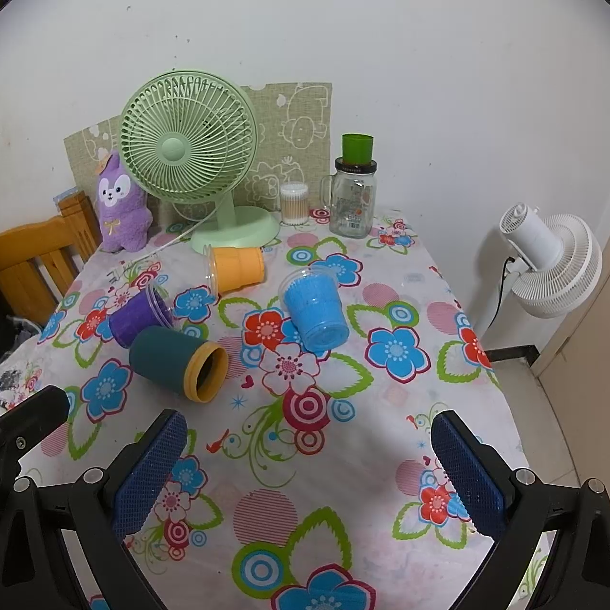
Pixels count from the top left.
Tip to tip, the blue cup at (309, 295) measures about 10.4 centimeters.
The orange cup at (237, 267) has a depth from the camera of 39.3 centimeters.
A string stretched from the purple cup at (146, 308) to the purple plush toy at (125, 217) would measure 30.5 centimeters.
